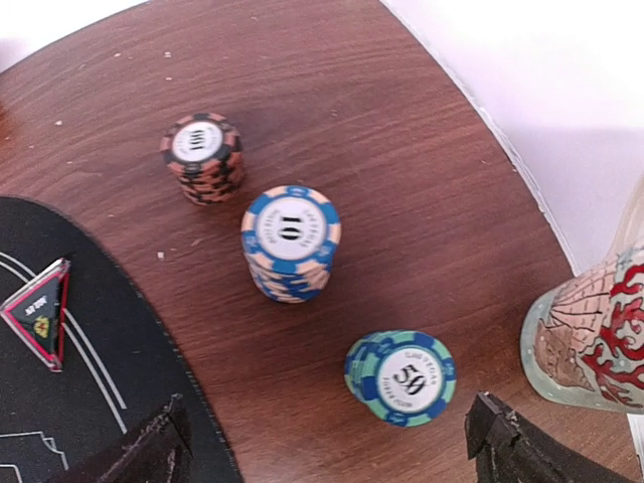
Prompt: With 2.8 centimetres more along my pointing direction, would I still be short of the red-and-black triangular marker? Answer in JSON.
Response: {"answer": true}

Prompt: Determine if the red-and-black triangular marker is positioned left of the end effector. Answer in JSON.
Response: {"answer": true}

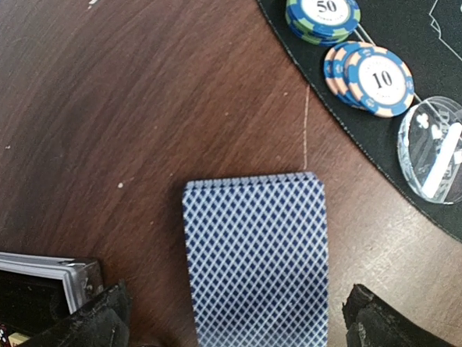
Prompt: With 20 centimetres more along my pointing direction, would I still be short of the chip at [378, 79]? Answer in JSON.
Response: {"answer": false}

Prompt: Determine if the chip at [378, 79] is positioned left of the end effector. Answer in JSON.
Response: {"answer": false}

